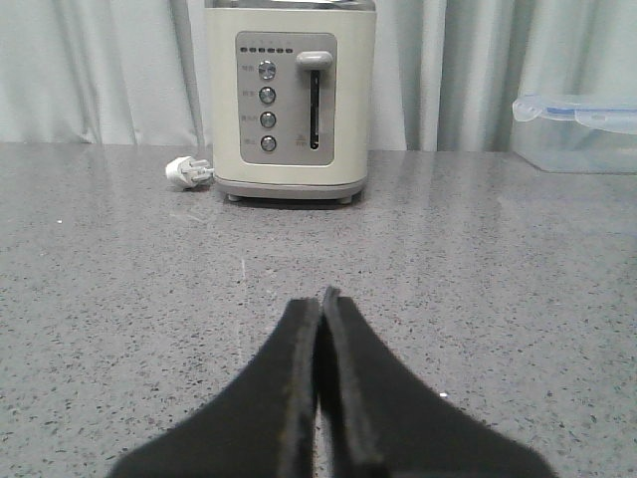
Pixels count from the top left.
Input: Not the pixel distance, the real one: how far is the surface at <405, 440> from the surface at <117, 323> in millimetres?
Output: Somewhere around 252 mm.
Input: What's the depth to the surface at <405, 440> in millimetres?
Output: Looks like 63 mm.
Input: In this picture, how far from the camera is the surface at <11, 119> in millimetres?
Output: The camera is 685 mm from the surface at <11, 119>.
